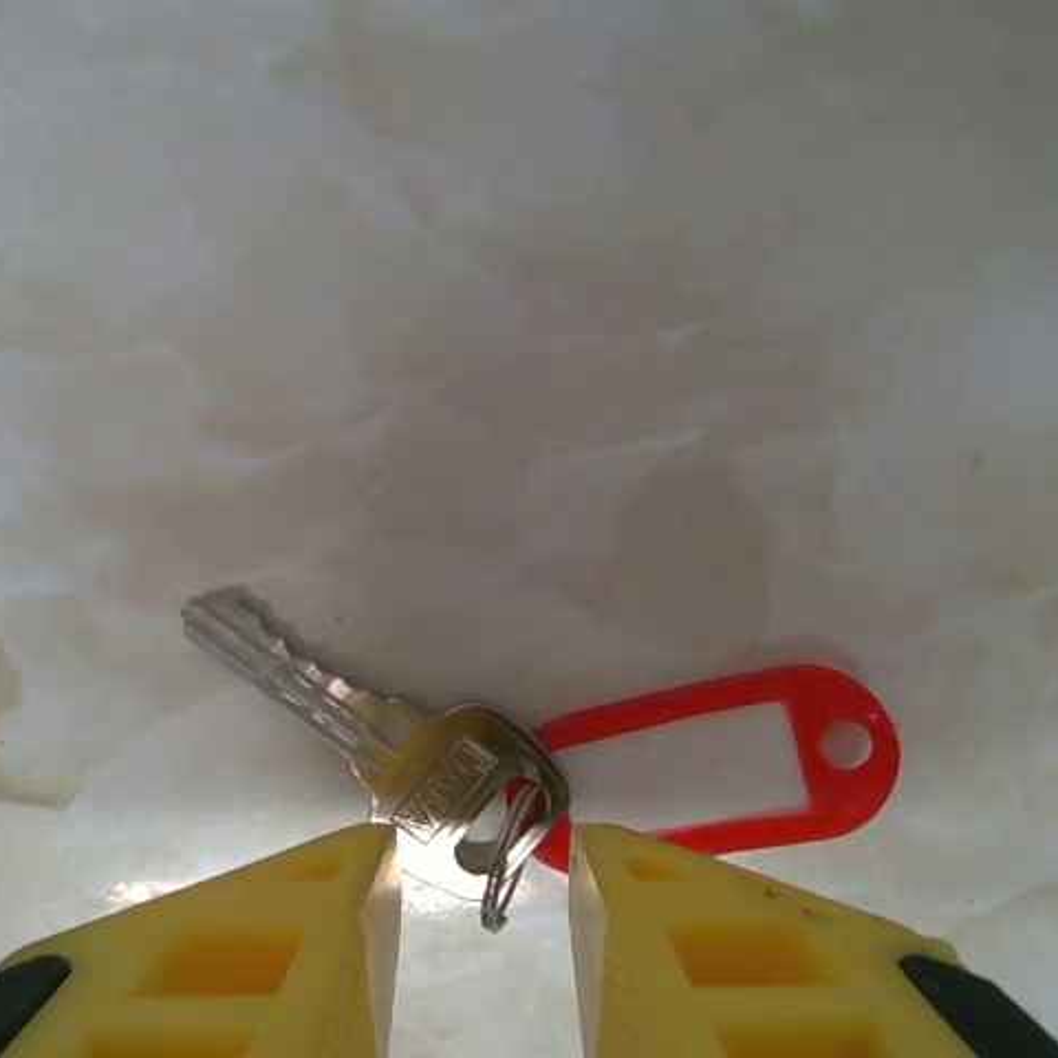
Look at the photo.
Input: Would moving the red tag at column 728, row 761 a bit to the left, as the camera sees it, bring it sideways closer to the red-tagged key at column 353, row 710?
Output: yes
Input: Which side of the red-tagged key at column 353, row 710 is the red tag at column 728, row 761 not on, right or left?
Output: left
